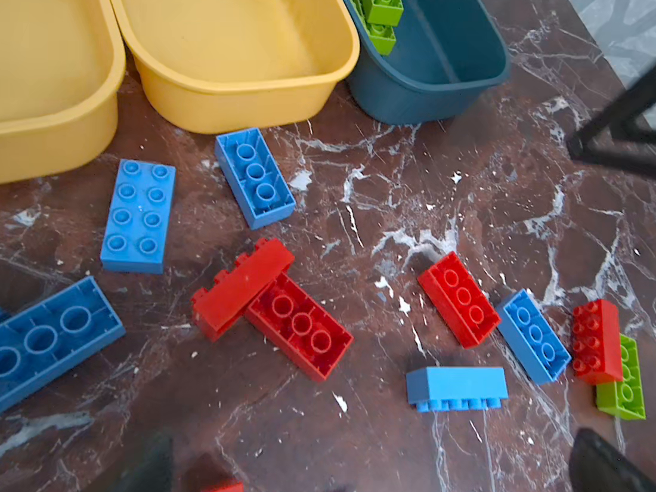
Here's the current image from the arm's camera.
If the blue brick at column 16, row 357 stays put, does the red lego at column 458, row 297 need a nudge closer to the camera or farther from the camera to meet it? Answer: closer
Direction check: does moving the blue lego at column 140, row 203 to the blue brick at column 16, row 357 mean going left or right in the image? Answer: left
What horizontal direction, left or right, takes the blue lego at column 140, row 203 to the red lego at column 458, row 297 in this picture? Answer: right
